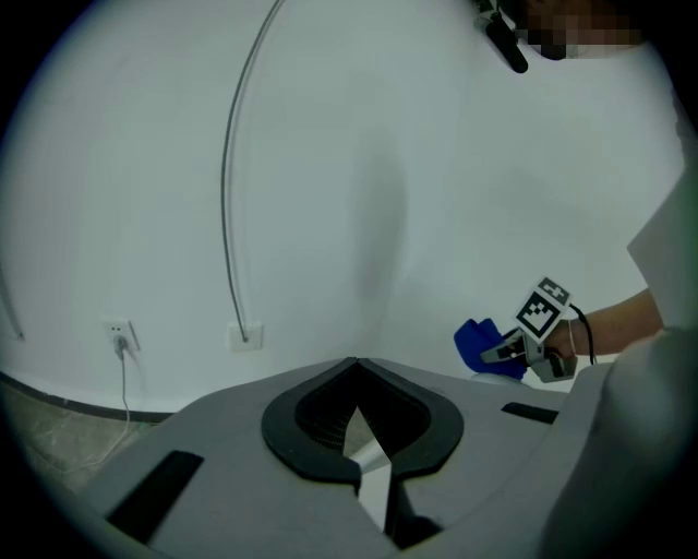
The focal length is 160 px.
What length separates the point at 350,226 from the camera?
0.43m

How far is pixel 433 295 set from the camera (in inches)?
23.83

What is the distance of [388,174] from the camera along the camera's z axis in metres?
0.42

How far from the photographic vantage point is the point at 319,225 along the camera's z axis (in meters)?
0.38

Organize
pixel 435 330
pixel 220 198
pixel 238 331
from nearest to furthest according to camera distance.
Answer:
pixel 220 198, pixel 238 331, pixel 435 330

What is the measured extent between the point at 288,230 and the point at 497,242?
624mm

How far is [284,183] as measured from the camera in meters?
0.30

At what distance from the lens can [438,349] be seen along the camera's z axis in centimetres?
57.1

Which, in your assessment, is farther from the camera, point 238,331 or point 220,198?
point 238,331

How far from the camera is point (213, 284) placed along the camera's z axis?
0.29 metres

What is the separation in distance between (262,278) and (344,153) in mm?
351

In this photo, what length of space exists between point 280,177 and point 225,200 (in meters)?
0.12

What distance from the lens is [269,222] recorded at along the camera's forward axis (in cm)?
31.6

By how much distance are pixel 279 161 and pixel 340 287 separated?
1.206ft

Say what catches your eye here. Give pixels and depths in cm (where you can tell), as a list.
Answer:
- socket [245, 336]: 38.4 cm
- plug [122, 341]
- cloth [480, 347]: 26.9 cm

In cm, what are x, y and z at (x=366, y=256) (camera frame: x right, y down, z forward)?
(5.0, -7.2, 51.0)

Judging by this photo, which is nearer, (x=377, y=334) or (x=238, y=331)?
(x=238, y=331)

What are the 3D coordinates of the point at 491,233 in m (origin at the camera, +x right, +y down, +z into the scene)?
(0.467, -0.153, 0.440)
